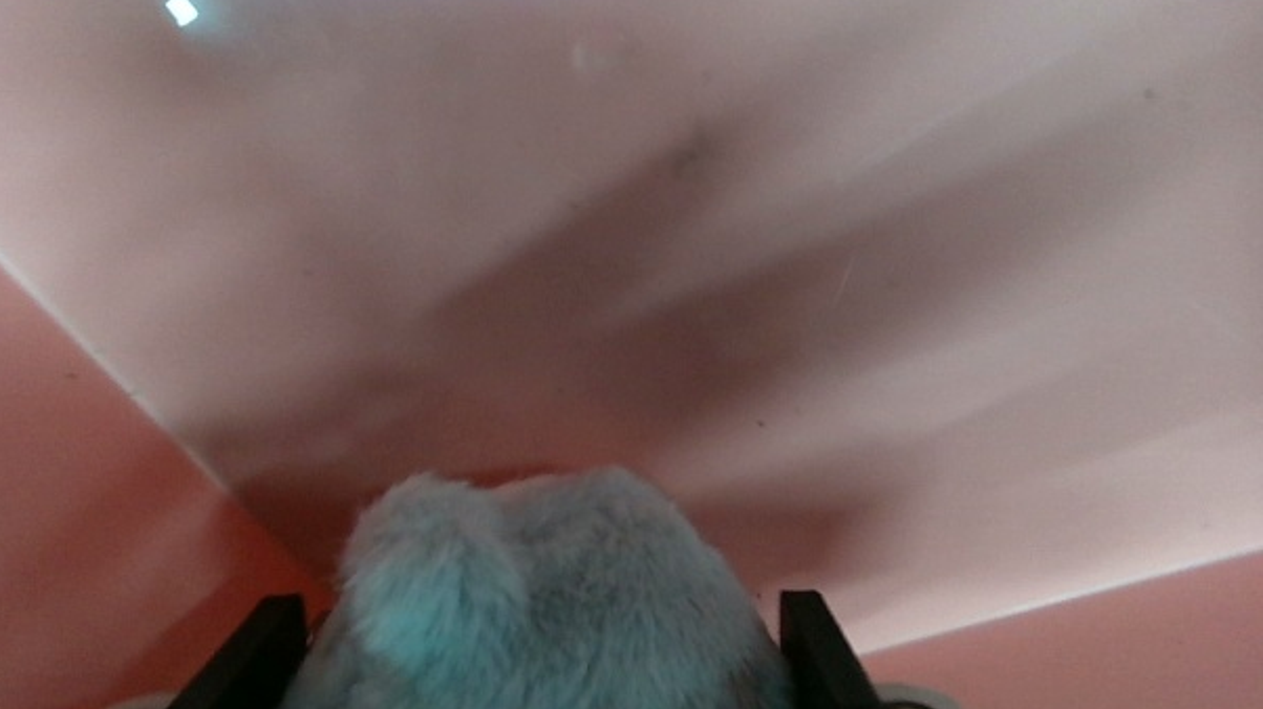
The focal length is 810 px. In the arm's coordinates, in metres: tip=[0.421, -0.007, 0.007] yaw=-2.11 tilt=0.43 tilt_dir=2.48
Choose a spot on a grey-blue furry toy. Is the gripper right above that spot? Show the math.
Grey-blue furry toy: at (527, 645)
Where the gripper would land: (548, 559)
Offset right in the image ≈ 0.002 m
Offset up in the image ≈ 0.029 m (measured in the arm's xy plane; from this camera angle, the point appears below the landing spot)
Image right, in the arm's axes = (cos(yaw), sin(yaw)) = (cos(-2.11), sin(-2.11)) = (-0.513, -0.858)
Image up, in the arm's axes = (-sin(yaw), cos(yaw)) = (0.858, -0.513)
Move = offset right × image right + offset up × image up = 0.002 × (-0.513, -0.858) + 0.029 × (0.858, -0.513) = (0.024, -0.017) m
Goal = tip + move = (0.421, -0.007) + (0.024, -0.017) = (0.445, -0.024) m
Distance to move = √(0.024² + (-0.017)²) = 0.029 m
Lined up (within 0.02 m)? 0.029 ≥ 0.02, so no
